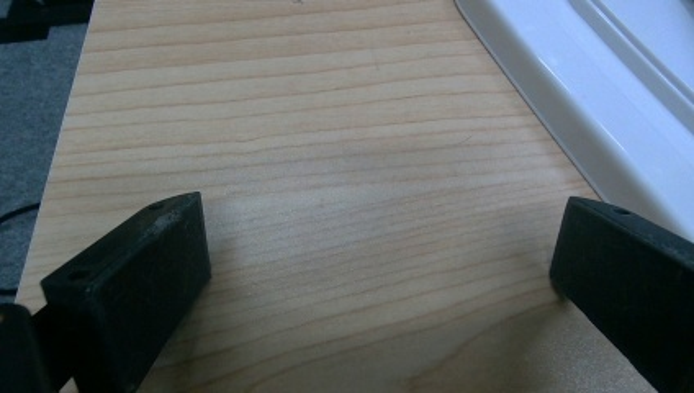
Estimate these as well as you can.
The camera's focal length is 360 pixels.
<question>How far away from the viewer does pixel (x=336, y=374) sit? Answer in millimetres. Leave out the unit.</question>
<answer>87</answer>
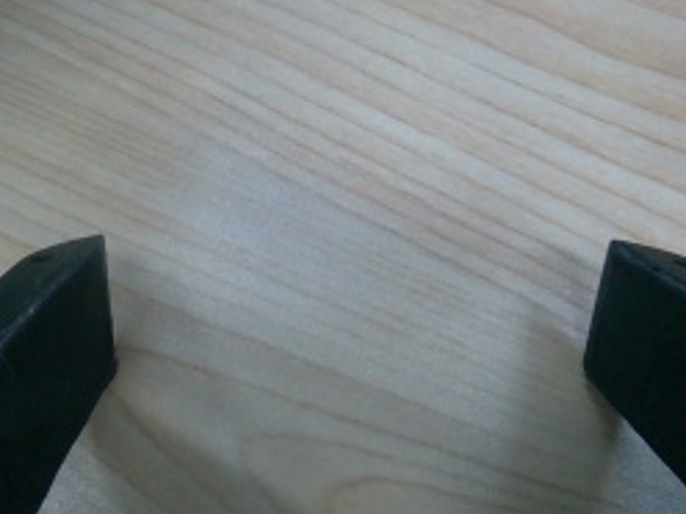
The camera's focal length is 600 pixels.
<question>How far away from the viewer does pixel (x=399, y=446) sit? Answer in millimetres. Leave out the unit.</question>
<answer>97</answer>
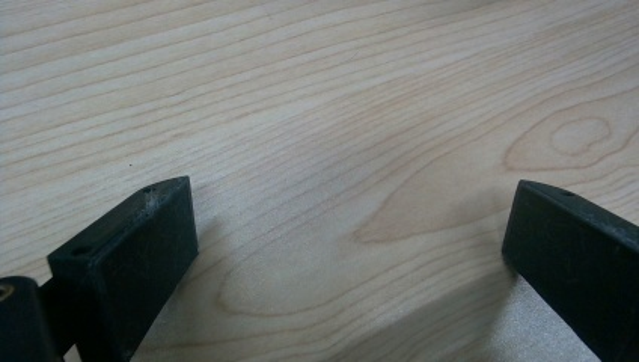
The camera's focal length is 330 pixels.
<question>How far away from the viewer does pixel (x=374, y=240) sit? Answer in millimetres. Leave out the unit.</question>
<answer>99</answer>
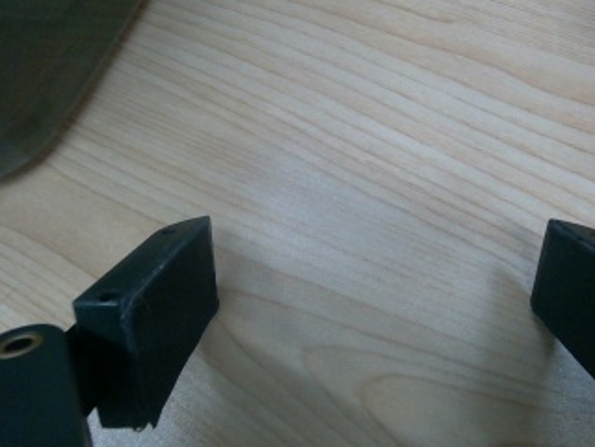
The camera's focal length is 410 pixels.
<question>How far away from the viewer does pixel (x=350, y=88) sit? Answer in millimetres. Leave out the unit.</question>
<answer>134</answer>
